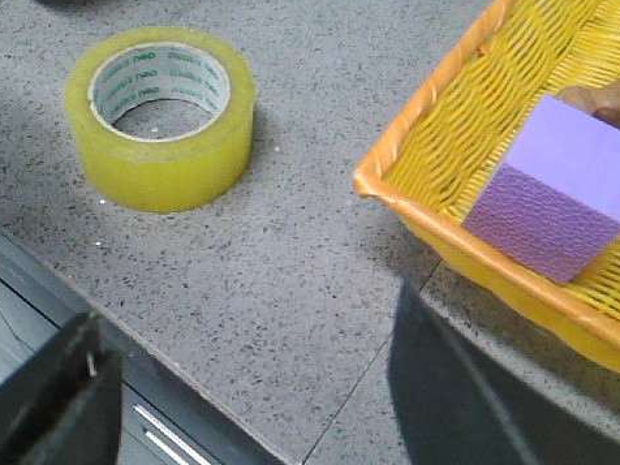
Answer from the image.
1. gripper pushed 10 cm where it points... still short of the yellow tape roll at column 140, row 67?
Yep.
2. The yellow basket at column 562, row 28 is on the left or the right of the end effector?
Right.
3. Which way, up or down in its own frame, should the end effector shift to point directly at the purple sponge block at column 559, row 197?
Down.
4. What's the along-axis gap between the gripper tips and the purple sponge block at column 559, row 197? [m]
0.183 m.
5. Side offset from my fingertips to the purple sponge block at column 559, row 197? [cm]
Right 14.6 cm.
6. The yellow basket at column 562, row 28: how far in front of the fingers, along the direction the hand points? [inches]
14.1 in.
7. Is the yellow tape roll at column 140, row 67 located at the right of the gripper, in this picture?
Nope.
